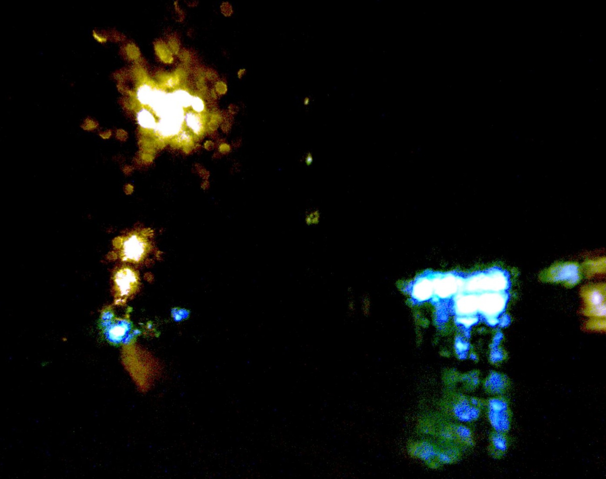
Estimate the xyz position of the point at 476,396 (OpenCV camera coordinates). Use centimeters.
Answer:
(386, 338, 843)

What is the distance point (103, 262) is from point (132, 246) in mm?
30399

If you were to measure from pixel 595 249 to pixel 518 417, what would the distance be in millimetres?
4141

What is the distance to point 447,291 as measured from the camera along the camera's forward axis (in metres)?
13.4

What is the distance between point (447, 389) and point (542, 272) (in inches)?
163

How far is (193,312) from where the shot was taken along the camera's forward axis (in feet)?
193

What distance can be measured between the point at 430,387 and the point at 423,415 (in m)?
3.24

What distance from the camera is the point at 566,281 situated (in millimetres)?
11769

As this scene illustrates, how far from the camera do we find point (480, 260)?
12917 mm

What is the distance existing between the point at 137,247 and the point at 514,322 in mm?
35182

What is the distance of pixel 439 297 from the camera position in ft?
44.6

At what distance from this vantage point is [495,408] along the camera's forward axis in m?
7.26

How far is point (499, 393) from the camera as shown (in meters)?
8.83

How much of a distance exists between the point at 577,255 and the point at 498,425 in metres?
4.80

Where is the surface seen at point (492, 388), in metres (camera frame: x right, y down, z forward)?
(4.66, 3.56, 9.34)

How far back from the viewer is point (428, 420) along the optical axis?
6.51m

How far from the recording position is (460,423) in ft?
20.5

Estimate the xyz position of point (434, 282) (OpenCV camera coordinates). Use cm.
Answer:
(457, 144, 1398)
